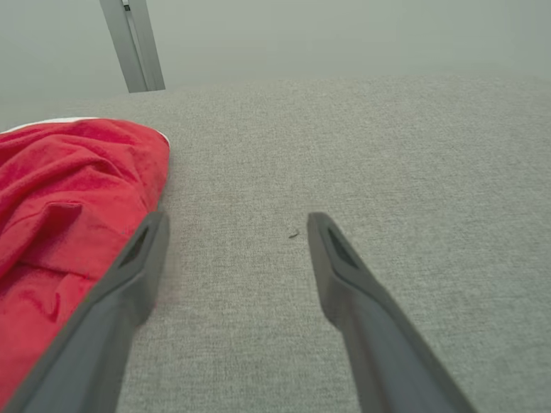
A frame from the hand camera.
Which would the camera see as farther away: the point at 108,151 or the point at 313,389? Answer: the point at 108,151
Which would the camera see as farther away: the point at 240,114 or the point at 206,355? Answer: the point at 240,114
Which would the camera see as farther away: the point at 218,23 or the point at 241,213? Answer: the point at 218,23
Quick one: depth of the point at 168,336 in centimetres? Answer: 16.4 cm
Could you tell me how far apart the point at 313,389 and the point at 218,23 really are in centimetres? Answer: 61.9 cm
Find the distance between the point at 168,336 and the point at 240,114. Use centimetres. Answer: 21.3 cm
